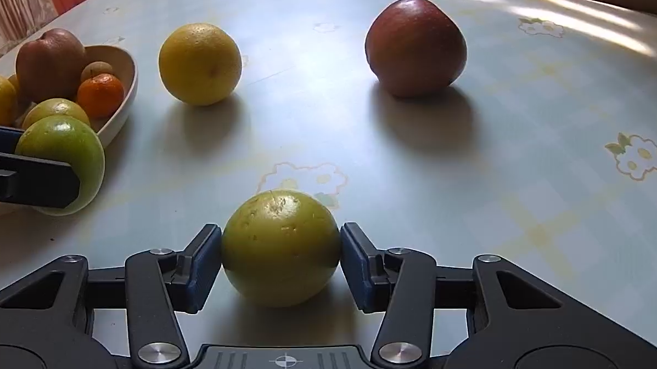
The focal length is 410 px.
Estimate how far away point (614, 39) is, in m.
0.27
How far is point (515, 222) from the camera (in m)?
0.17
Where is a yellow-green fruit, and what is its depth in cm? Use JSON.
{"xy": [281, 248], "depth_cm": 12.6}
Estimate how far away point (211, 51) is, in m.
0.25
